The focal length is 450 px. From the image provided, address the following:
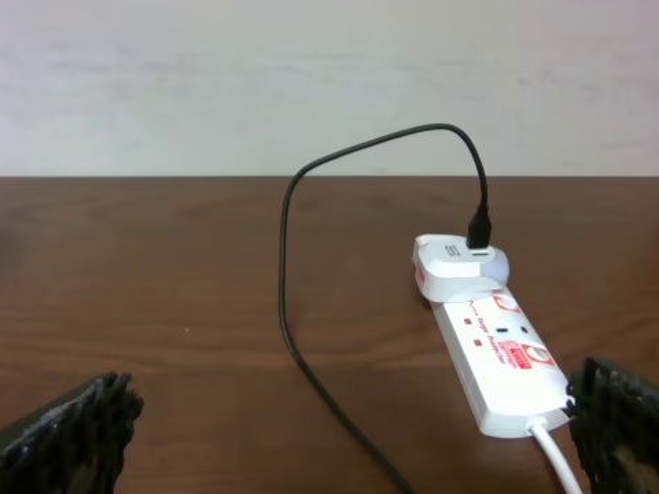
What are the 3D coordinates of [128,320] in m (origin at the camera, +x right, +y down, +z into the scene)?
(-0.161, 0.059, 0.360)

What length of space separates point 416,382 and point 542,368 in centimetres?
8.2

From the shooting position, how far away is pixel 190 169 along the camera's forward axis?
1.960 feet

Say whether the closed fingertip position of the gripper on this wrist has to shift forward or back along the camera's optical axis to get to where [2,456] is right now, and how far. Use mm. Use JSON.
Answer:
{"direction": "back", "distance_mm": 29}

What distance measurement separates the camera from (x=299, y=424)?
279 millimetres

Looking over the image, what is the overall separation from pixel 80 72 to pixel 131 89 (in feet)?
0.191

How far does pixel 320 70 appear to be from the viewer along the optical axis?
54.2 cm

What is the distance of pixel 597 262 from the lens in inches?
17.36

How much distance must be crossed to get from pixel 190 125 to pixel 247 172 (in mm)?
93

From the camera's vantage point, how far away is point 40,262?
426 mm

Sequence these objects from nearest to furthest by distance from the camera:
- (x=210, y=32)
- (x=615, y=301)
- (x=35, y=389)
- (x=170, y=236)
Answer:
(x=35, y=389) < (x=615, y=301) < (x=170, y=236) < (x=210, y=32)

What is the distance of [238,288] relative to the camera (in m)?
0.396

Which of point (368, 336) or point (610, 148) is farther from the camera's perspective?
point (610, 148)

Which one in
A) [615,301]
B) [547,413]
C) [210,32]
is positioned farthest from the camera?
[210,32]

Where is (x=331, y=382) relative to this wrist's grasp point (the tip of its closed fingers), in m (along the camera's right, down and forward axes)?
(0.000, 0.059, 0.212)

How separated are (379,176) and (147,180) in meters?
0.309

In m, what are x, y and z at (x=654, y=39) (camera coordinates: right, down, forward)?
(0.408, -0.261, 0.543)

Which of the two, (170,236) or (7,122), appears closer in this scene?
(170,236)

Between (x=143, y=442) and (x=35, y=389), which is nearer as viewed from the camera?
(x=143, y=442)

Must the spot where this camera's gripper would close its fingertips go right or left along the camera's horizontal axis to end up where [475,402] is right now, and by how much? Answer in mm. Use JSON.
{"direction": "right", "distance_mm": 92}

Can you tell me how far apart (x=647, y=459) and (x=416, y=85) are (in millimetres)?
551

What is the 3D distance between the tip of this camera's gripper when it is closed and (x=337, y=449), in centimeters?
18.9

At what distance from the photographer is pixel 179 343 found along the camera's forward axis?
338 mm

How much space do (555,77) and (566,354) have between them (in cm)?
39.5

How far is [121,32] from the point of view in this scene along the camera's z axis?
0.508 metres

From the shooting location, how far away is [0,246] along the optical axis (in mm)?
448

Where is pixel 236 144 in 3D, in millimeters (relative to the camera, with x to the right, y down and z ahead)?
(-120, -134, 584)
